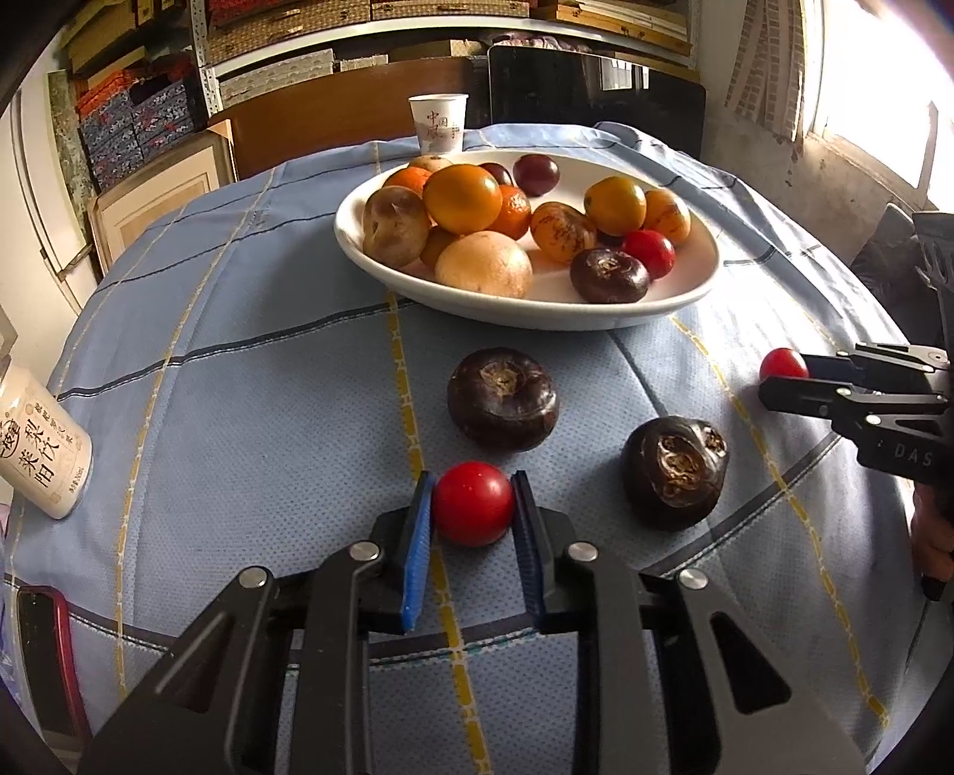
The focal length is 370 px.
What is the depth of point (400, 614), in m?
0.06
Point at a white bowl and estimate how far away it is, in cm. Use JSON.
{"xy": [537, 313], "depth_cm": 14.0}
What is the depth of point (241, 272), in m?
0.24
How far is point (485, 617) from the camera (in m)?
0.10
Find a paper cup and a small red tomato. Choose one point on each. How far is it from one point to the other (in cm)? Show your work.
Paper cup: at (437, 123), depth ≈ 34.9 cm
Small red tomato: at (473, 507), depth ≈ 10.3 cm
Offset in the image plane ≈ 35.6 cm
Depth offset = 34.9 − 10.3 = 24.6 cm
Total distance = √(offset in the image plane² + depth offset²) = √(35.6² + 24.6²) = 43.3 cm
